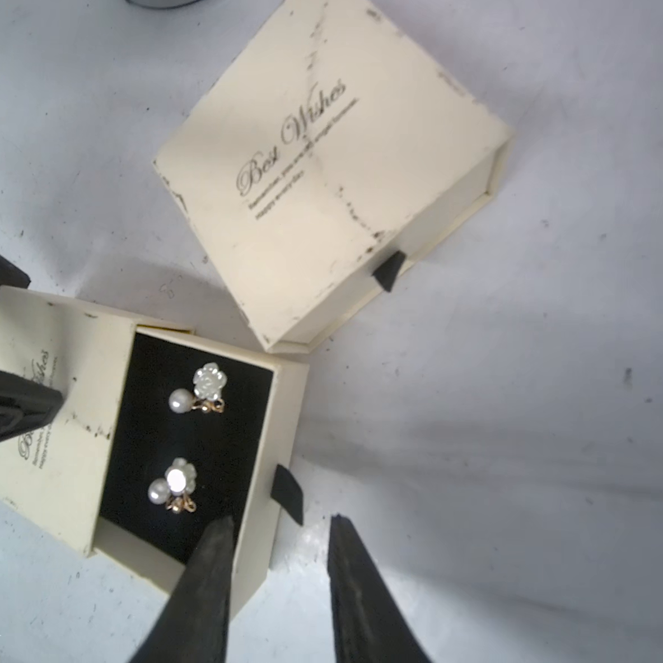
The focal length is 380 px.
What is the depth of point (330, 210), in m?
0.10
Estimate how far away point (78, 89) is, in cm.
20.7
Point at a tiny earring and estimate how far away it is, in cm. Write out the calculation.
Position in the image: (171, 491)
Edges: (172, 463), (172, 510)
Apparent span = 510 - 463 = 47 px
Actual span ≈ 1.6 cm
Distance = focal length · actual span / apparent span = 380 · 1.6 / 47 = 12.9 cm
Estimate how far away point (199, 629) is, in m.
0.06
